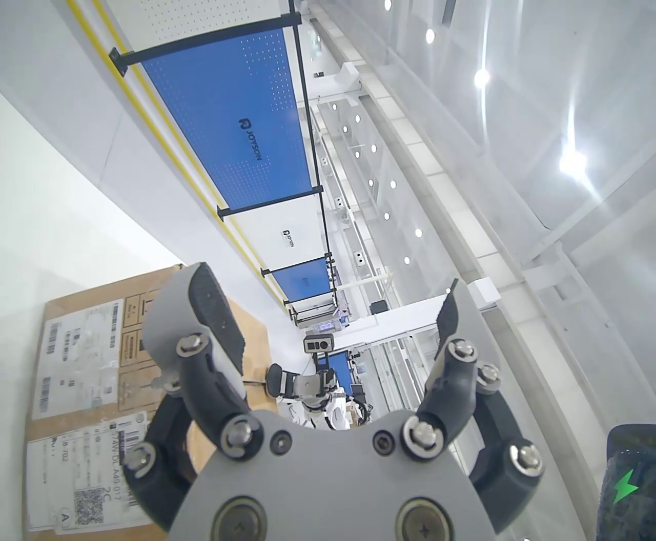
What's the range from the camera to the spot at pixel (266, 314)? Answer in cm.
about 350 centimetres

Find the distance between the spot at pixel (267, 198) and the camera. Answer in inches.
about 101 inches

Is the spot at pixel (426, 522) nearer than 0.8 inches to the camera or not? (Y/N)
N

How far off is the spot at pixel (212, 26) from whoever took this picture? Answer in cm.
about 139 centimetres

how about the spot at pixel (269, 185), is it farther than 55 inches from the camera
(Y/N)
Y

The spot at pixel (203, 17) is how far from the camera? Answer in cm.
about 135 centimetres

